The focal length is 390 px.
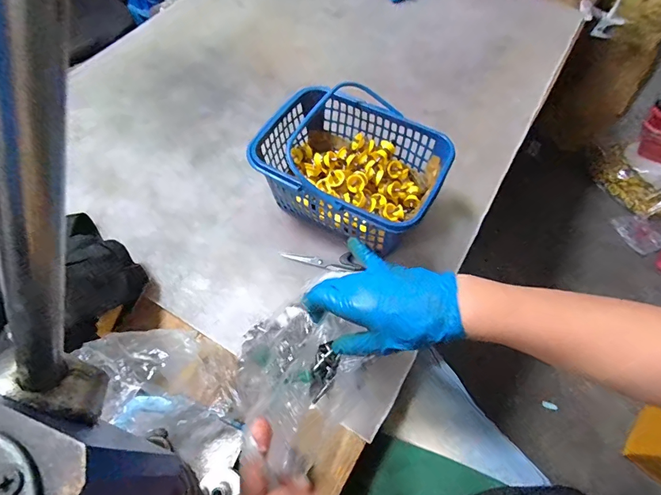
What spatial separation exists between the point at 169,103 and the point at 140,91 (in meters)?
0.057

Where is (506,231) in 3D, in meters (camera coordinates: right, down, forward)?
(0.590, -0.055, 1.317)

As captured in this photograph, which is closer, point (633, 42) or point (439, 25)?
point (439, 25)

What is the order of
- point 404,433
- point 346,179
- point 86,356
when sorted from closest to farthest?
point 86,356 < point 404,433 < point 346,179

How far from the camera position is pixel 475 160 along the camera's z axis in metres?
0.654

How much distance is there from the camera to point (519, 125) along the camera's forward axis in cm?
71.1

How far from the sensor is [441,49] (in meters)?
0.790

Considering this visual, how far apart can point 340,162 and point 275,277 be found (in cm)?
18.9

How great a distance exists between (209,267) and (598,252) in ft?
4.161

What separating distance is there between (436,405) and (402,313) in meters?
0.240

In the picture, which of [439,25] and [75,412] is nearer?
[75,412]

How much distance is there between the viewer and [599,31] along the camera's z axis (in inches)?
35.23

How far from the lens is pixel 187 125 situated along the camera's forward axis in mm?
675

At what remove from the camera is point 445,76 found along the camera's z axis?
764 mm

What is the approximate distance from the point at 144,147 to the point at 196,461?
47.6 cm

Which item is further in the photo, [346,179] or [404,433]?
[346,179]

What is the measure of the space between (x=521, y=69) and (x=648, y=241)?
0.850 meters

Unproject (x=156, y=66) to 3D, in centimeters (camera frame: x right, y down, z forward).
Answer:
(-32.6, -34.0, 73.8)

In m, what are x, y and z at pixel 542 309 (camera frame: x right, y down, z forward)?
(0.166, 0.049, 0.308)

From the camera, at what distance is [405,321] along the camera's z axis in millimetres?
322

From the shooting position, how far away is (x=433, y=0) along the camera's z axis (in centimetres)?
86.5

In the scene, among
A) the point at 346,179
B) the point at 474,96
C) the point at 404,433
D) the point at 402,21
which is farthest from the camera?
the point at 402,21

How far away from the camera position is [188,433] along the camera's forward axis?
395 mm
